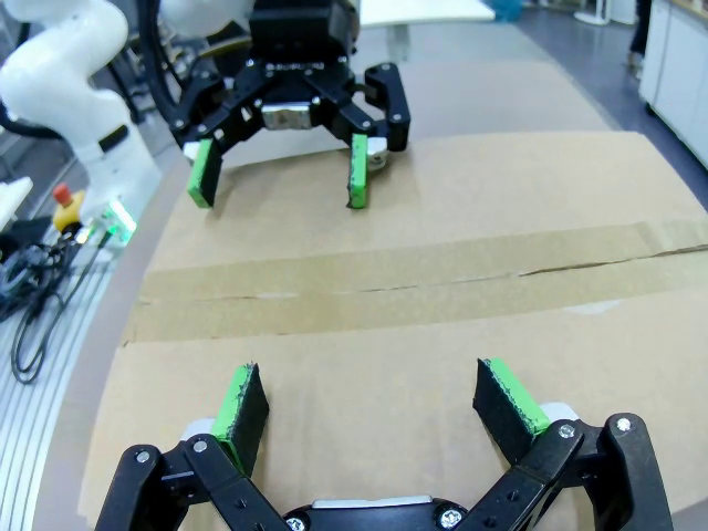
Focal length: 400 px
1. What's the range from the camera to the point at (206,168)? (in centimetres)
Approx. 22.2 centimetres
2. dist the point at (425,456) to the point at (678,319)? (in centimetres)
Approx. 12.7 centimetres
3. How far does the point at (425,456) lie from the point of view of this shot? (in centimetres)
Approx. 12.5 centimetres
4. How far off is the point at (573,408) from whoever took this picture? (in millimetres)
Approx. 125 millimetres
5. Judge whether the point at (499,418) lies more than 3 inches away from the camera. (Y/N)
Y
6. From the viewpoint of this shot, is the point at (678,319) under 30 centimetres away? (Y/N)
Y
